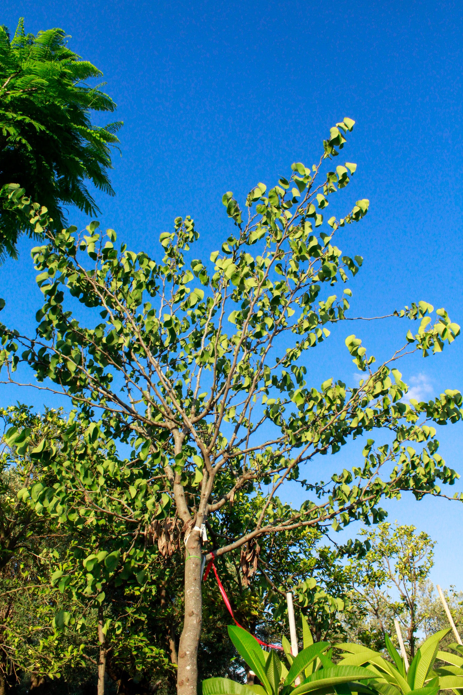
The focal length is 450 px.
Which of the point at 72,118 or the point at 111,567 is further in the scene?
the point at 72,118

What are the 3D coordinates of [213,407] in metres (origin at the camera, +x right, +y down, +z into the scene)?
(-0.27, 0.89, 6.67)

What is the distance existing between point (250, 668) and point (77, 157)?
935 cm

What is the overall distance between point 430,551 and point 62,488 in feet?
85.7

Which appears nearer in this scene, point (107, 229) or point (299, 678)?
point (299, 678)

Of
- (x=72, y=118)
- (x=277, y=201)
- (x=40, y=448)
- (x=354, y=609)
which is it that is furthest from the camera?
(x=354, y=609)

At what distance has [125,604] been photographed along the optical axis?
16.6 metres

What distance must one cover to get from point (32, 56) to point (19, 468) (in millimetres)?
13911

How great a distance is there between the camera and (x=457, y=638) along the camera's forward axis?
10.4 meters

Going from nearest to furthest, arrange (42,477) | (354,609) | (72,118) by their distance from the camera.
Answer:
(72,118) < (42,477) < (354,609)

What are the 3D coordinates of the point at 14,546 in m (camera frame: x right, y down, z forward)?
(-7.82, 7.19, 16.27)

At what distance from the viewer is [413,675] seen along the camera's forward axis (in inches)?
205

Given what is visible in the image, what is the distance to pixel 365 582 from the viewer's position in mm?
24191

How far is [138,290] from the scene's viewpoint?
6.24 metres

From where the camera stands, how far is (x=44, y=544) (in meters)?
17.9

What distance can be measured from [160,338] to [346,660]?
4702 mm

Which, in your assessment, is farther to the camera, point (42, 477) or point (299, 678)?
point (42, 477)

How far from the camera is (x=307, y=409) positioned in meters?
5.85

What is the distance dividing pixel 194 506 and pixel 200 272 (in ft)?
10.8

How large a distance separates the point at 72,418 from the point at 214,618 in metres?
15.5

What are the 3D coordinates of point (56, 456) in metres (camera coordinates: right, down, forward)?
(-2.24, 1.39, 5.77)

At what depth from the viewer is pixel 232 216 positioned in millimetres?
5928

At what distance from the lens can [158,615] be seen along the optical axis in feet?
50.1
